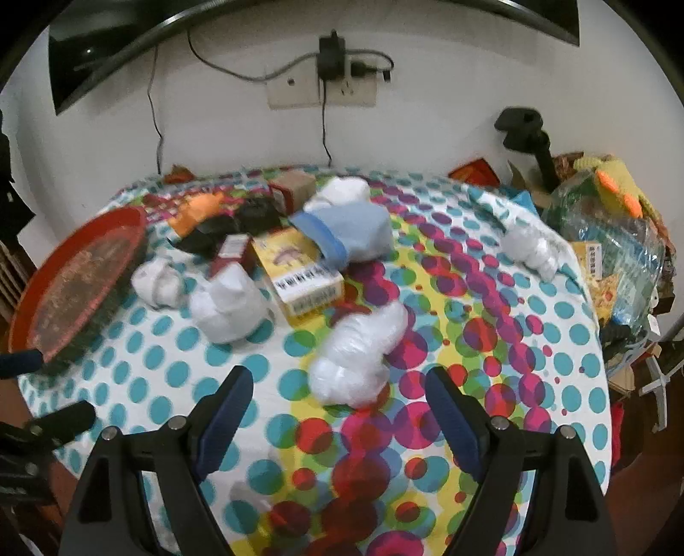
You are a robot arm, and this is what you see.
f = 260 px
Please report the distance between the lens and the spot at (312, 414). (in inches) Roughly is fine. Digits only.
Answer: 6
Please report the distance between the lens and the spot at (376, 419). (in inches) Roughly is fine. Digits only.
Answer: 6
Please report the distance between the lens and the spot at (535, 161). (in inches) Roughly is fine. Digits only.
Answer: 13
